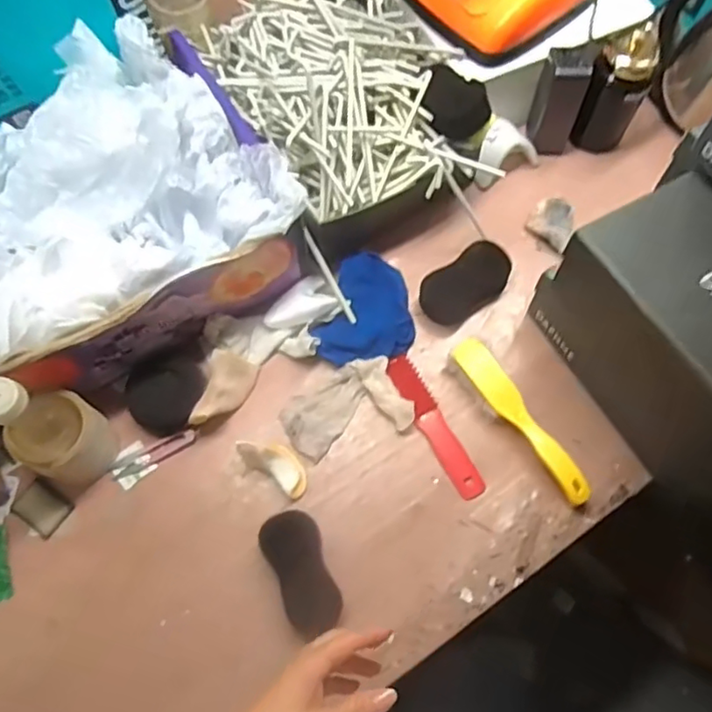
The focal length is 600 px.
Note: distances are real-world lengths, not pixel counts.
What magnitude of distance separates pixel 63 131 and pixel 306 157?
0.882 ft

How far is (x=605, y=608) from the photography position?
3.994ft

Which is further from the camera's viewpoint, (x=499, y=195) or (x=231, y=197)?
(x=499, y=195)

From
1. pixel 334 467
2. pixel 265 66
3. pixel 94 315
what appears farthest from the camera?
pixel 265 66

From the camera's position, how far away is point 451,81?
2.444ft

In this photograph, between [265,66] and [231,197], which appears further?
[265,66]

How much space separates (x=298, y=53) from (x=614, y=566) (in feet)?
3.666

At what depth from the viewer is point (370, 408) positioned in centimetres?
73.1

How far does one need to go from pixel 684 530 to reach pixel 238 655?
39.88 inches

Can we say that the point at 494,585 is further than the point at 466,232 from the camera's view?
No

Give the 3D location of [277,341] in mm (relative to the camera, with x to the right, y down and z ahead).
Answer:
(-95, -15, 750)

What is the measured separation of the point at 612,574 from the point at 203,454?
960 mm

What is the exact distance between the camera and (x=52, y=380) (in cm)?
66.0

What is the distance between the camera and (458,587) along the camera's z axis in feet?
2.077

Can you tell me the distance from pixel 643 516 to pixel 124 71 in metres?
1.202

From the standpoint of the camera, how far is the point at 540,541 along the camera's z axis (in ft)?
2.140

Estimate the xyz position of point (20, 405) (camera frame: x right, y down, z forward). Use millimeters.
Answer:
(-302, 47, 559)

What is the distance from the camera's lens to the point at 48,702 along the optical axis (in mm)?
601

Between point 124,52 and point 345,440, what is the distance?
1.629 feet

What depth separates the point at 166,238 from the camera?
0.659 m

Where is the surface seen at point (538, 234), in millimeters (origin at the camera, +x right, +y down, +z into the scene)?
(241, -156, 804)

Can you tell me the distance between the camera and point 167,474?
0.699 meters

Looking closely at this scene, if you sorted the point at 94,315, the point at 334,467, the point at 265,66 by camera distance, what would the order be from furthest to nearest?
the point at 265,66 > the point at 334,467 > the point at 94,315
